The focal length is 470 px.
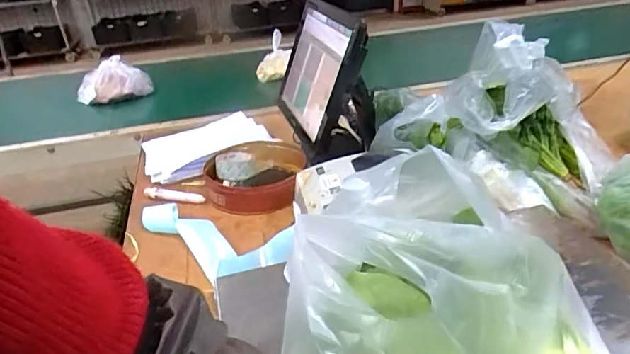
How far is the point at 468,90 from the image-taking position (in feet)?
3.247

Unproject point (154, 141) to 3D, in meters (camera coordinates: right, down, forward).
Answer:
(-0.467, -0.104, 1.358)

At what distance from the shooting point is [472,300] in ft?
1.132

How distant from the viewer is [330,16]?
100.5 centimetres

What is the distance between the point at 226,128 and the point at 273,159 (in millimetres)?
232

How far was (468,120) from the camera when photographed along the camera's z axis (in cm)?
92.4

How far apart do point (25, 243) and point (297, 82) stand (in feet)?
2.931

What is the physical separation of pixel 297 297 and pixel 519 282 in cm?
18.1

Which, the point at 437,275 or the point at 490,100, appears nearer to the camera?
the point at 437,275

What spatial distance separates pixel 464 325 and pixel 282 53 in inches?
58.63

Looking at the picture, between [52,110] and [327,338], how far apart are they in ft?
5.492

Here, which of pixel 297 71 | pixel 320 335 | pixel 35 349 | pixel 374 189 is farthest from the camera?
pixel 297 71

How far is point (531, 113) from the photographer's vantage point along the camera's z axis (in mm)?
914

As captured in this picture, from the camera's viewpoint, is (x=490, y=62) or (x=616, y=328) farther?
(x=490, y=62)

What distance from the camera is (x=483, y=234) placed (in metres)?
0.374

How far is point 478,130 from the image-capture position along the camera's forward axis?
91.7 centimetres

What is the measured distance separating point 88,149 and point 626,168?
140.9 centimetres

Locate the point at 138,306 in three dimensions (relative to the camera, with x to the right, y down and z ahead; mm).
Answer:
(-104, 76, 274)

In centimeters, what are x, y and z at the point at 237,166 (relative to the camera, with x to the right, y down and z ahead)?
(-17.8, -2.4, 107.0)

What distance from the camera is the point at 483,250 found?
377 mm

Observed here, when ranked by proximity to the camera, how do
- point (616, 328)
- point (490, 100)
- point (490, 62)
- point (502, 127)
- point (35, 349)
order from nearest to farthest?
point (35, 349)
point (616, 328)
point (502, 127)
point (490, 100)
point (490, 62)

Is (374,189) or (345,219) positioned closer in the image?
(345,219)

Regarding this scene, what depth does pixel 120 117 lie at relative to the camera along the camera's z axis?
161.8 cm
